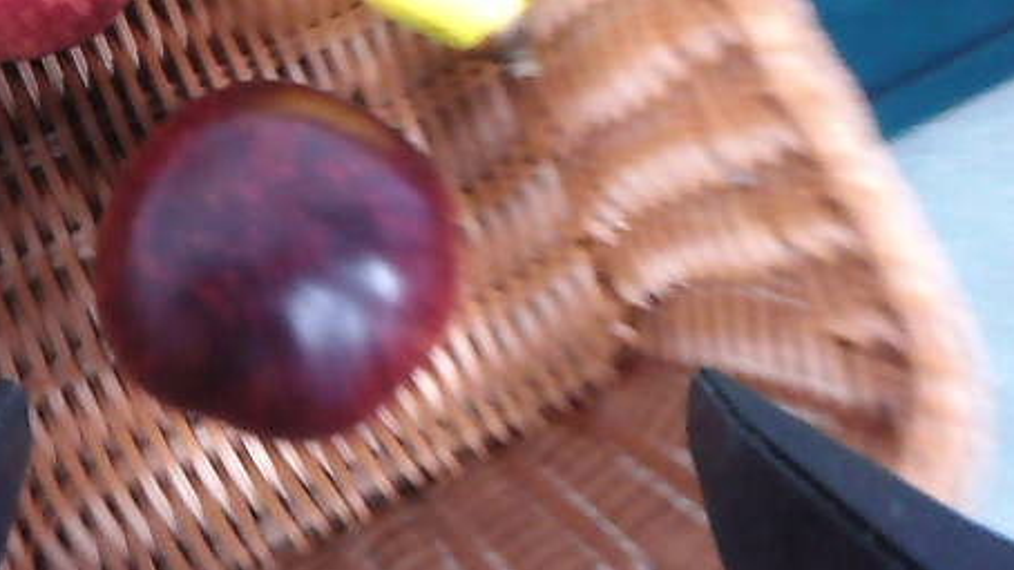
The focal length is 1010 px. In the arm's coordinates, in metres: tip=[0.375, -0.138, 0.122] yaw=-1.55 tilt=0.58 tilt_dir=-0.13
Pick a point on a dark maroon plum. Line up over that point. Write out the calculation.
Dark maroon plum: at (280, 235)
Spot straight below the gripper: (347, 398)
Error right in the picture: about -0.010 m
Error up in the picture: about 0.024 m
Picture right, in the arm's axes = (cos(yaw), sin(yaw)) = (cos(-1.55), sin(-1.55)) = (0.021, -1.000)
Picture up, in the arm's axes = (-sin(yaw), cos(yaw)) = (1.000, 0.021)
Move = error right * picture right + error up * picture up = -0.010 * (0.021, -1.000) + 0.024 * (1.000, 0.021) = (0.024, 0.011) m
Target = tip + move = (0.375, -0.138) + (0.024, 0.011) = (0.399, -0.127) m
Length of the move = sqrt(0.024^2 + 0.011^2) = 0.026 m
Lined up before the move (within 0.02 m)? 0.026 >= 0.02, so no
